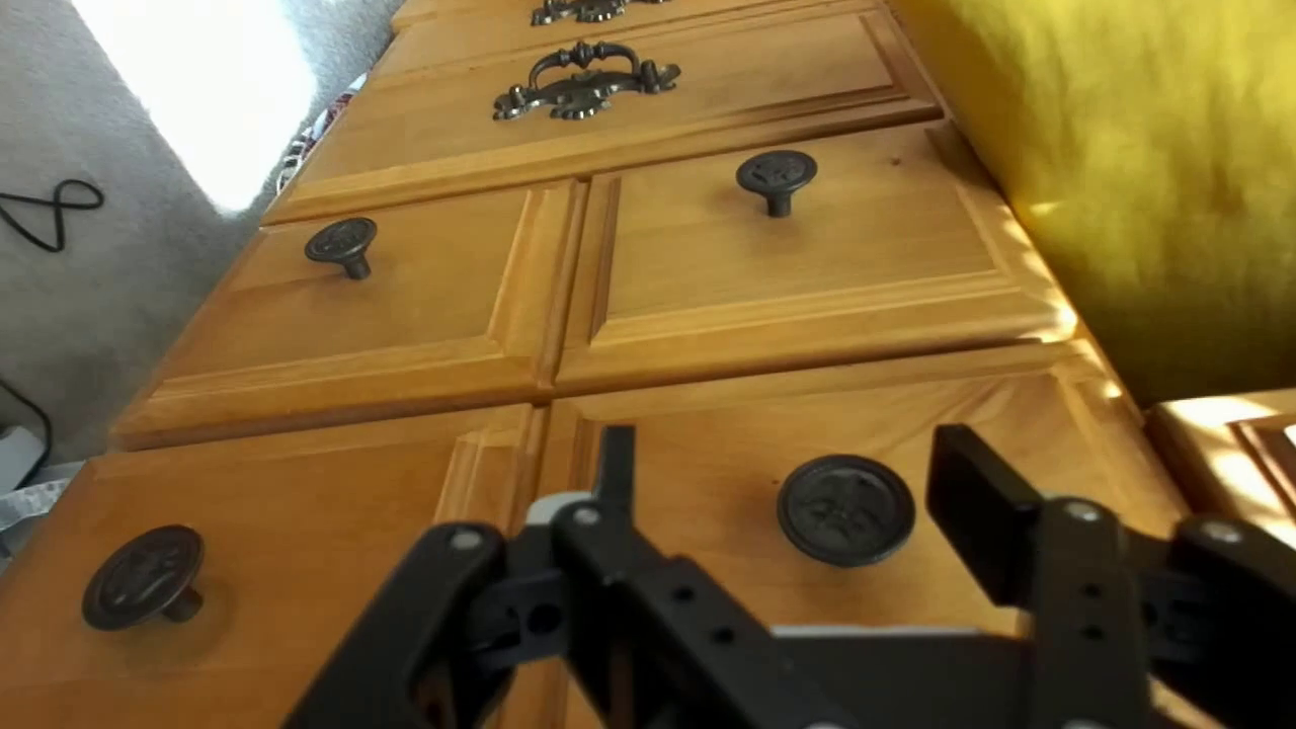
Does the round drawer knob seen at [846, 511] or the yellow cushion seen at [1124, 183] sit farther from the camera?
the yellow cushion

Could you tell me the width of the round drawer knob seen at [846, 511]?
approx. 1.3 inches

Find the distance between the round drawer knob seen at [846, 511] and the yellow cushion seen at [1124, 183].
approx. 7.2 inches

